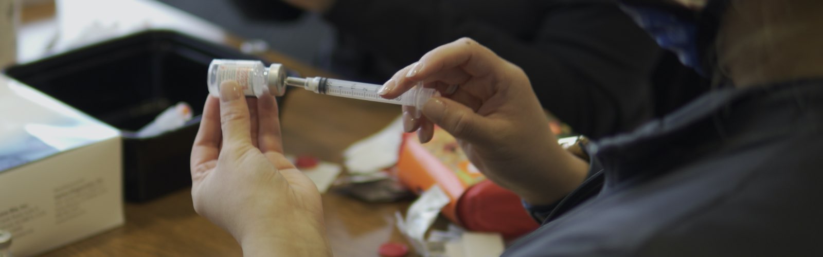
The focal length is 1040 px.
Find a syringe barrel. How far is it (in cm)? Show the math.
Position in the image: (368, 91)
Edges: (305, 86), (430, 97)
Apparent size = sqrt((430 - 305)**2 + (97 - 86)**2) = 125 px
True size ~ 7.5 cm
Depth = focal length * true size / apparent size = 1040 * 7.5 / 125 = 62.4 cm
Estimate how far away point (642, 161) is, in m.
0.469
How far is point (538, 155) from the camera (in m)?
0.630
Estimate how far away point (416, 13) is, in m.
0.884
